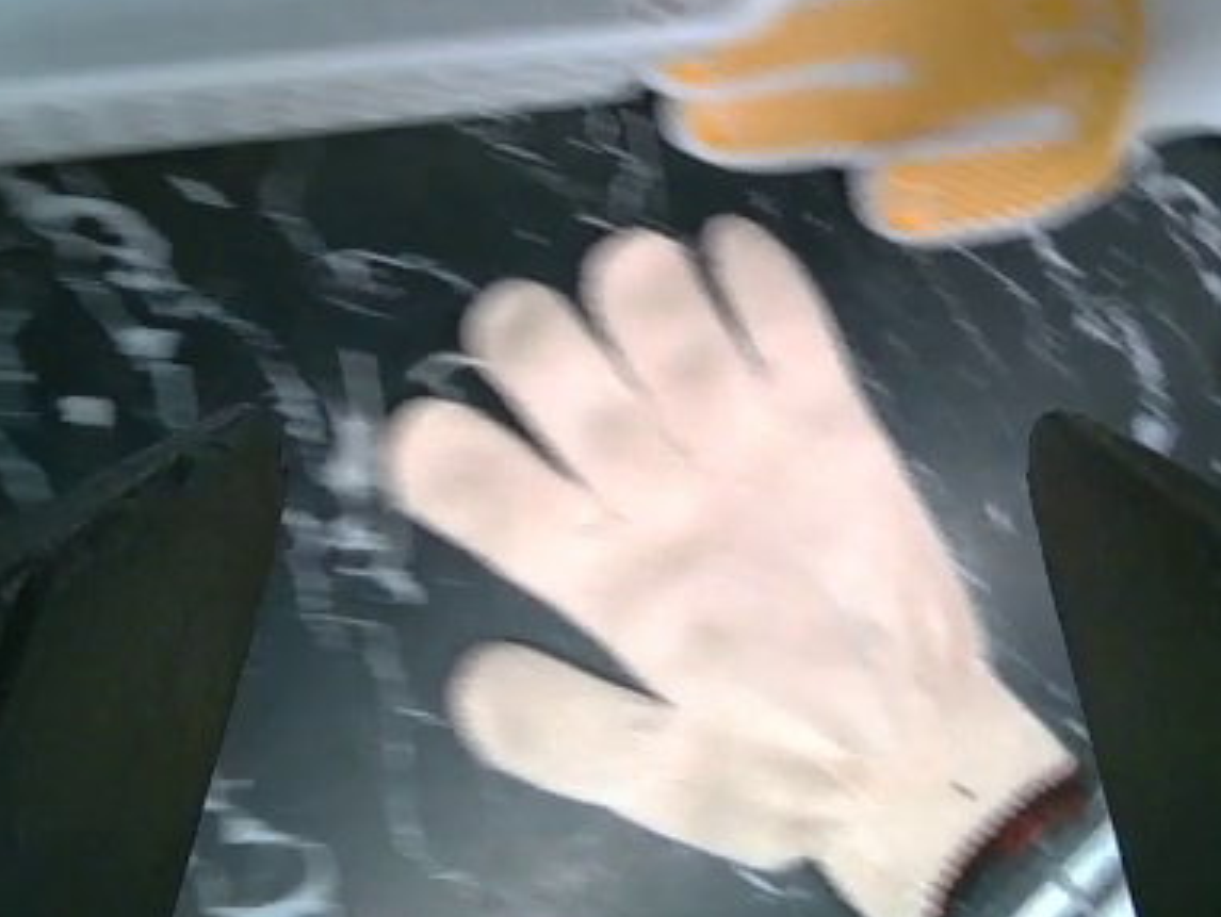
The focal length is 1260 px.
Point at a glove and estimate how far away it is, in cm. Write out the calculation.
Location: (730, 525)
Edge pixels: (514, 285), (847, 900)
Apparent size = √((847 − 514)² + (900 − 285)²) = 699 px
Physical size ≈ 19.3 cm
Depth = focal length × physical size ÷ apparent size = 1260 × 19.3 ÷ 699 = 34.8 cm
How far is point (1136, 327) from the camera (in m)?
0.401
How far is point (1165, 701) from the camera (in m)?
0.110
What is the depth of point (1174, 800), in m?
0.108
